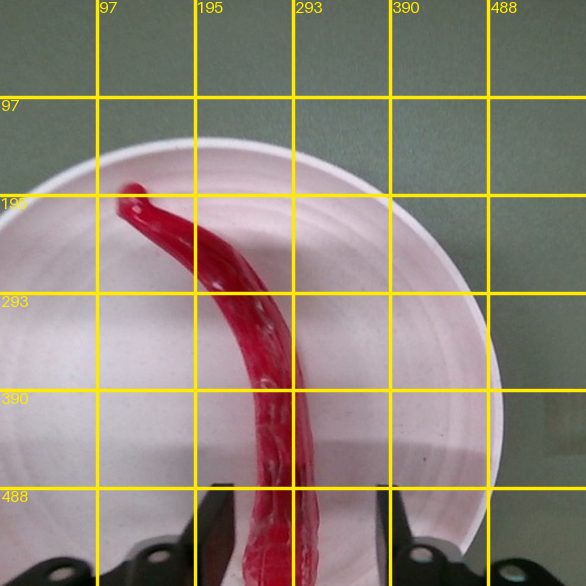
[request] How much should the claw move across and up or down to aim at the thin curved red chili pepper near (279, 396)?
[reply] To aim the arm at the thin curved red chili pepper near (279, 396), jog it 0.8 centimetres to the left and 3.6 centimetres up.
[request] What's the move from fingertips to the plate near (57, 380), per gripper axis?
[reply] The fingertips will meet the plate near (57, 380) after a gripper-frame move of 9.2 centimetres to the left, 3.8 centimetres up and 2.4 centimetres forward.
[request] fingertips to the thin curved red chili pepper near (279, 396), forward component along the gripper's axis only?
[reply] Only counting the approach direction, the thin curved red chili pepper near (279, 396) is forward of the fingertip plane by 0.8 centimetres.
